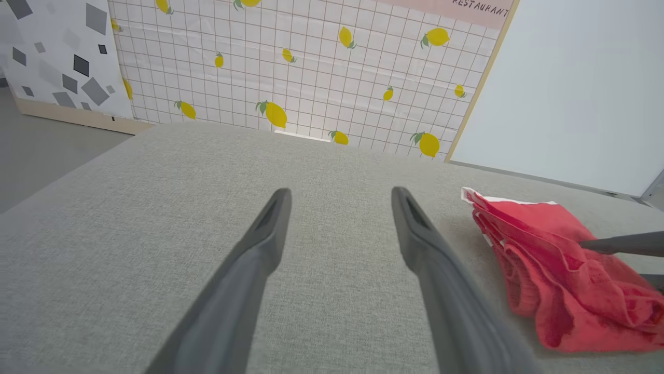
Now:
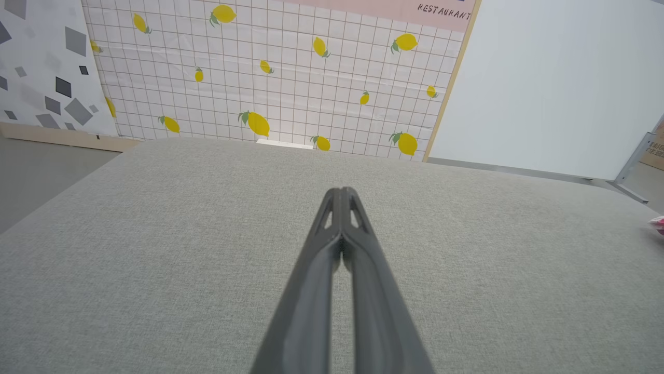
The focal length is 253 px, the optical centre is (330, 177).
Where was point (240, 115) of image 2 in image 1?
[258, 104]
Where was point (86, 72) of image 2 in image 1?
[105, 52]
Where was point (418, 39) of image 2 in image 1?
[450, 34]
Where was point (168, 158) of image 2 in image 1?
[186, 143]
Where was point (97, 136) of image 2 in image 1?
[113, 117]
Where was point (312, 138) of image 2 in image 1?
[330, 132]
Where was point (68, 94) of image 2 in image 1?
[86, 73]
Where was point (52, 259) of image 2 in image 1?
[54, 247]
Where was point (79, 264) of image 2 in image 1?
[83, 256]
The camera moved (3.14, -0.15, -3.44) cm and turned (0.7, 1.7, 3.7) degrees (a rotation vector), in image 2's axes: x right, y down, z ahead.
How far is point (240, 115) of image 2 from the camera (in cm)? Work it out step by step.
In image 1: (258, 104)
Lens distortion: small
With the camera's turn undone = (258, 104) rotated by (-0.7, -1.7, -3.7) degrees = (246, 112)
Shift in x = 246 - 240 = 6 px, too small to triangulate
Depth by eye: about 94.6 cm
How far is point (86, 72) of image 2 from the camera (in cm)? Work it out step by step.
In image 1: (105, 52)
Lens distortion: too large to triangulate
Depth by eye: about 85.9 cm
